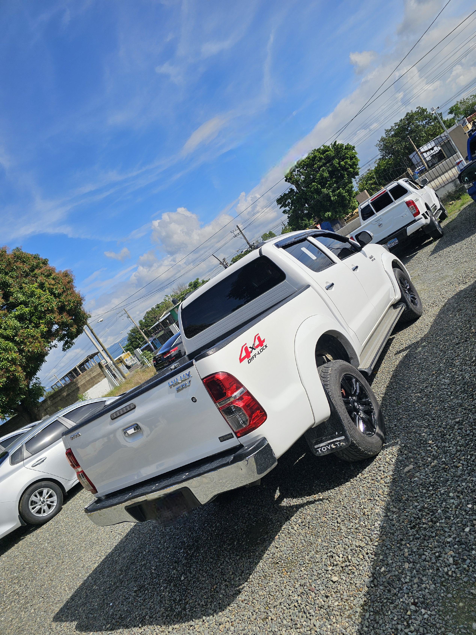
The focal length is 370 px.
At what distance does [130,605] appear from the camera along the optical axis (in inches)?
121

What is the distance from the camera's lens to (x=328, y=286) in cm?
389

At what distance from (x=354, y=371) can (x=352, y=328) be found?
77 cm

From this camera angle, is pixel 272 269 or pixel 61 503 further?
pixel 61 503

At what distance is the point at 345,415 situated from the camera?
293cm

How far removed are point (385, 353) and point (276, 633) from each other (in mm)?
3810

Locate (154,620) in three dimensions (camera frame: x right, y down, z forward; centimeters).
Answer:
(-62, 224, 276)

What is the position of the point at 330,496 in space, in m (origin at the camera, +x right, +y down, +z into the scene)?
(0.75, 1.46, 3.05)

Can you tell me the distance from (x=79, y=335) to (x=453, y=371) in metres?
19.1

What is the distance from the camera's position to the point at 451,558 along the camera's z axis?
2.02 meters

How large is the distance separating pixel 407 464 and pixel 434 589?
3.37 ft

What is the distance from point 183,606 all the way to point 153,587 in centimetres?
51

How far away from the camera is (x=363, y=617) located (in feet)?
6.46

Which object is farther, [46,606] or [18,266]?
[18,266]

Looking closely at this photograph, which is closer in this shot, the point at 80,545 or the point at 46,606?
the point at 46,606

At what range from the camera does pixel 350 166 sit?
142 feet

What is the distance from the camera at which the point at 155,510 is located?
276cm

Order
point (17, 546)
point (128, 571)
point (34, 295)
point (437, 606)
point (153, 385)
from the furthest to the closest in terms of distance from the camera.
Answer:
point (34, 295), point (17, 546), point (128, 571), point (153, 385), point (437, 606)

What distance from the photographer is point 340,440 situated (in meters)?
2.85

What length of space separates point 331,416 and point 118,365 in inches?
946

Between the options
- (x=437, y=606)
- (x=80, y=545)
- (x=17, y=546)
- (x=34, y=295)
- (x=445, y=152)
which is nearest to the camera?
(x=437, y=606)

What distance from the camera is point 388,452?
3152mm

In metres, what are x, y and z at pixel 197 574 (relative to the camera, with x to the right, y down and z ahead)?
(-0.32, 2.07, 3.01)
